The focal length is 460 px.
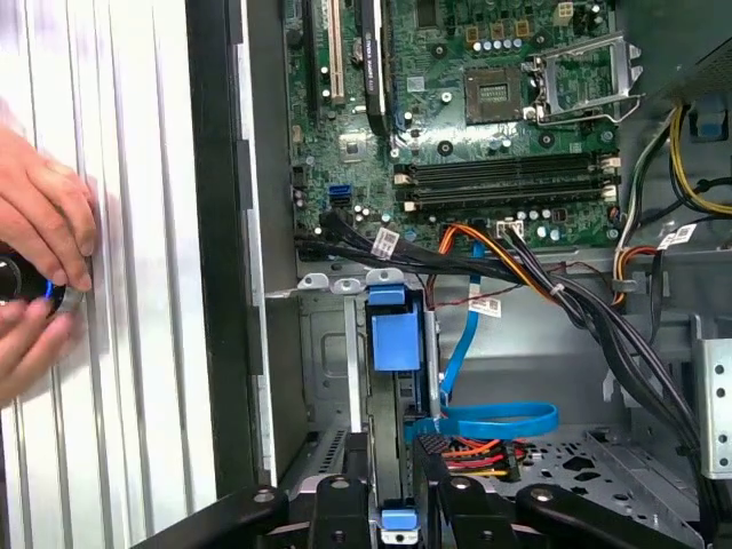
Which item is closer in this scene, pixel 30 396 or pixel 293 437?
pixel 293 437

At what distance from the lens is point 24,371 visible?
1.164ft

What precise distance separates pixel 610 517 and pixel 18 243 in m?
0.417

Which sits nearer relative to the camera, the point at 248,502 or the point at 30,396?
the point at 248,502

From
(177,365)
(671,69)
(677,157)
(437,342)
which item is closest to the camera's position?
(437,342)

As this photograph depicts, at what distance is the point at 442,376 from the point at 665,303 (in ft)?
0.482

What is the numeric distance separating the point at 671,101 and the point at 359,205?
0.750 feet

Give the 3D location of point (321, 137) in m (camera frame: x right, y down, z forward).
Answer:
(-0.032, -0.112, 0.357)

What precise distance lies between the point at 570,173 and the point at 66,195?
0.403 meters

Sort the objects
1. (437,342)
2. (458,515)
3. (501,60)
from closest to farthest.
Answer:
(458,515), (437,342), (501,60)

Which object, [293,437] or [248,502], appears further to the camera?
[293,437]

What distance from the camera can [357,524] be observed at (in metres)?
0.094

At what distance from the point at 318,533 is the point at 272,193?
0.801 feet

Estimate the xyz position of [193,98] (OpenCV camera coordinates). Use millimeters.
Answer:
(-76, -82, 204)

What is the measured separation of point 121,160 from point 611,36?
1.318 ft

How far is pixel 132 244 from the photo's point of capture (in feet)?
1.301

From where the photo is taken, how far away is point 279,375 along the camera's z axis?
0.975 feet

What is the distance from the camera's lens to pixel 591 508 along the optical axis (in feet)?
0.337

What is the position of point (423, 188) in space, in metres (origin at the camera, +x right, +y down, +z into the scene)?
(0.046, -0.069, 0.344)

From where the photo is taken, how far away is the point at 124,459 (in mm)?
401

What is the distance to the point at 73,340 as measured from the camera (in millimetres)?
403

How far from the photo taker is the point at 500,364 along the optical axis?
36.3 centimetres

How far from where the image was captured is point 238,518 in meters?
0.098
